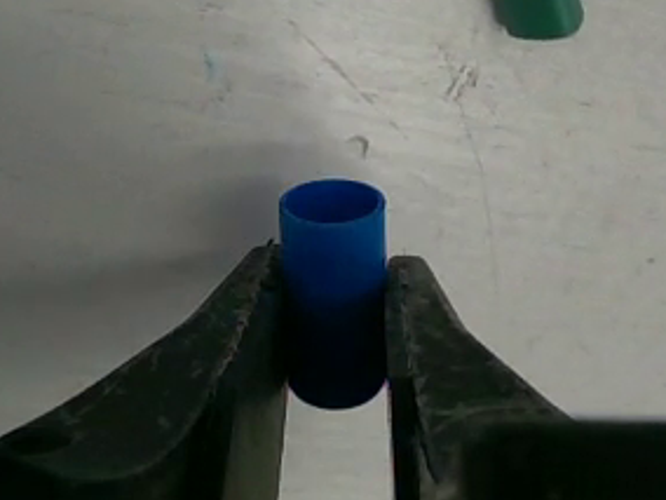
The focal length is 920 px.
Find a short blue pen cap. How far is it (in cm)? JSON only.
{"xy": [334, 245], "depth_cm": 12.4}
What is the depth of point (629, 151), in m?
0.171
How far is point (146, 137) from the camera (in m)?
0.141
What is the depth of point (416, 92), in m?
0.152
